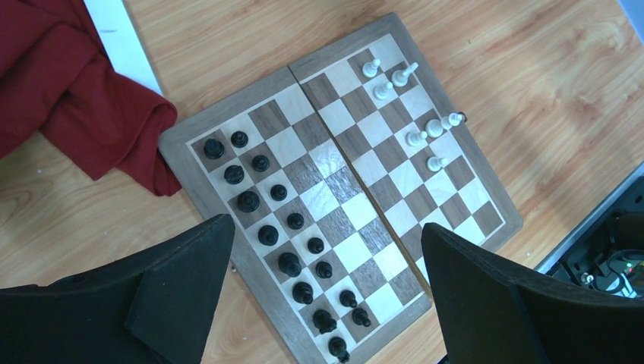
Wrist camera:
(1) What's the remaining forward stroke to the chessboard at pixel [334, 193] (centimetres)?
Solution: 12.1
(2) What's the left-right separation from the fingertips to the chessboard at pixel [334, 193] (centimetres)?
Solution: right by 0.5
